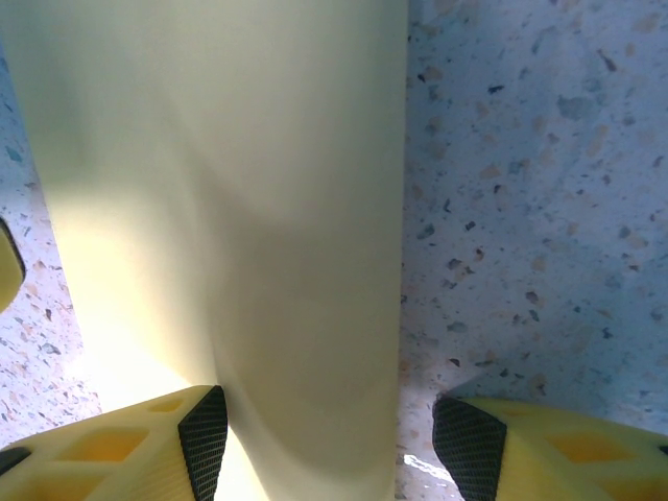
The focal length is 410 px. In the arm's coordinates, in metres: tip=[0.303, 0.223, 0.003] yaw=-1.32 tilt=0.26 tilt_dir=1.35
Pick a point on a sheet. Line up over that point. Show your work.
Sheet: at (230, 209)
Where the gripper would land: (341, 406)
Gap right in the image ~ -0.023 m
Gap up in the image ~ 0.045 m
Image right, in the arm's axes = (cos(yaw), sin(yaw)) = (cos(-1.32), sin(-1.32)) = (0.248, -0.969)
Image up, in the arm's axes = (-sin(yaw), cos(yaw)) = (0.969, 0.248)
Move = gap right * image right + gap up * image up = -0.023 * (0.248, -0.969) + 0.045 * (0.969, 0.248) = (0.038, 0.033) m
Goal = tip + move = (0.303, 0.223) + (0.038, 0.033) = (0.341, 0.256) m
Distance to move = sqrt(0.038**2 + 0.033**2) = 0.050 m
Lined up to begin with (within 0.02 m)? 0.050 >= 0.02, so no
